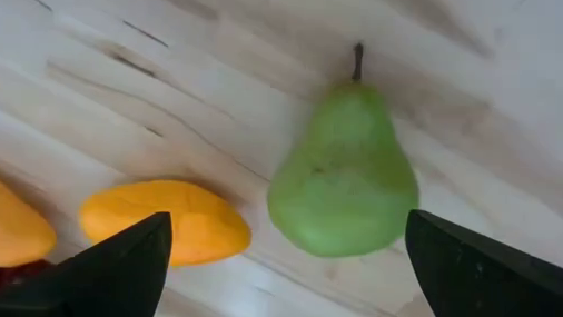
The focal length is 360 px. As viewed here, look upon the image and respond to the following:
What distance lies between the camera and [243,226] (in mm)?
232

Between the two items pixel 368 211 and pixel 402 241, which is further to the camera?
pixel 402 241

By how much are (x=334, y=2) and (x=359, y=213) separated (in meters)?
0.101

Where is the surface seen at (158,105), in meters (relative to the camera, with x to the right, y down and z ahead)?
(-0.075, -0.032, 0.213)

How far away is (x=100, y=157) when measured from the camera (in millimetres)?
237

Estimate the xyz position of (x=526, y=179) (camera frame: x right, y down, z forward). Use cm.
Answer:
(14.1, 1.2, 21.8)

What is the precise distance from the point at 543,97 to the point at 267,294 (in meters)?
0.226

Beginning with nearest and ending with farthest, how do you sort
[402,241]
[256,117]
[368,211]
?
1. [368,211]
2. [256,117]
3. [402,241]

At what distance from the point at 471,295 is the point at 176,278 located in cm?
26.0

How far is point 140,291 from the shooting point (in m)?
0.081

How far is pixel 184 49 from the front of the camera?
0.194 m

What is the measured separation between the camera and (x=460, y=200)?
22.9 centimetres

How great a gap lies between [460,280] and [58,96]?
0.765 ft

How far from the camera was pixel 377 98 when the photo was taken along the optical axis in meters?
0.183

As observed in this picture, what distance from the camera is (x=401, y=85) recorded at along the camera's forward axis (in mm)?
195

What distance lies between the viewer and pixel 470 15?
0.576 ft

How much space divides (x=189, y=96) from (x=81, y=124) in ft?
0.259

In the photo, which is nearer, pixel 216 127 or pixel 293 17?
pixel 293 17

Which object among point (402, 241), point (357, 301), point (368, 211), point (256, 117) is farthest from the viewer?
point (357, 301)

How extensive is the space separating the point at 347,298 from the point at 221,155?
156 millimetres

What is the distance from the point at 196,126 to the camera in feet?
0.716

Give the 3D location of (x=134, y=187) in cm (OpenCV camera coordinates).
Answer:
(-9.0, 1.8, 21.4)

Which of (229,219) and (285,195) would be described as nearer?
(285,195)
